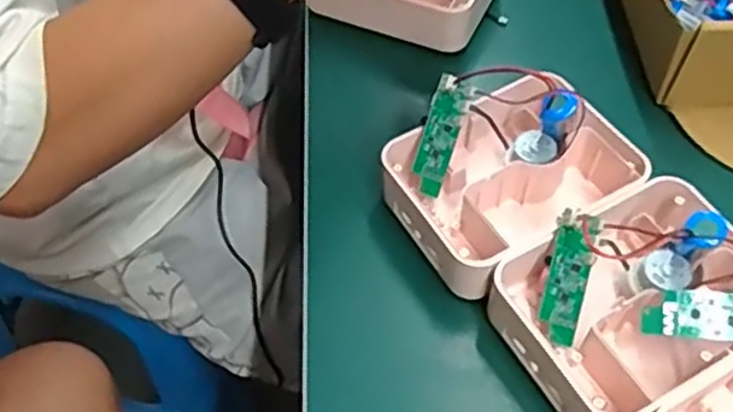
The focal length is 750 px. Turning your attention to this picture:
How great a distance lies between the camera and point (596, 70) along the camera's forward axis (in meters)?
0.527

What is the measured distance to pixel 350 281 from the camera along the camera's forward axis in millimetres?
453

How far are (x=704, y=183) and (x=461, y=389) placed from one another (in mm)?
204

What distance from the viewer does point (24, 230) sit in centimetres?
58.7

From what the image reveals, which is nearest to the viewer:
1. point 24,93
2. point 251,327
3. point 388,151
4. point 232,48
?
point 24,93

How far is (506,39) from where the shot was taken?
0.541 m

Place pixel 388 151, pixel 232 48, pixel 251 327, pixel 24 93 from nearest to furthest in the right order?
pixel 24 93
pixel 232 48
pixel 388 151
pixel 251 327

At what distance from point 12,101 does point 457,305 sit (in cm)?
25.7

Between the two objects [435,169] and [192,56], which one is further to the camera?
[435,169]

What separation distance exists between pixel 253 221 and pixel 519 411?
0.325m

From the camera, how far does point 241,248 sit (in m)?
0.634

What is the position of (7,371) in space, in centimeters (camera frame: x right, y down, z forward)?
(-27.3, 12.6, 56.1)

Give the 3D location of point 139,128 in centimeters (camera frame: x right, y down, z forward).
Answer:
(-12.3, -4.2, 40.0)

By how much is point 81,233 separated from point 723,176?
1.575ft

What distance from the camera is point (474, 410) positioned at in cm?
42.0

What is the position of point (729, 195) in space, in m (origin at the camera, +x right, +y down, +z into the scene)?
(0.222, -0.006, 0.473)

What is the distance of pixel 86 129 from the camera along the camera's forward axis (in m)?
0.381

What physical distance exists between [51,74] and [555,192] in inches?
11.48

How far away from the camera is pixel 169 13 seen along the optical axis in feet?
1.210

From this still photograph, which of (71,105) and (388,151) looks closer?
(71,105)

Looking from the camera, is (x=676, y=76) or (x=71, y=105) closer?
(x=71, y=105)

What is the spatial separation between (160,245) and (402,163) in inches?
10.89

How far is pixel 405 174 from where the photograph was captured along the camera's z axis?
0.443 meters
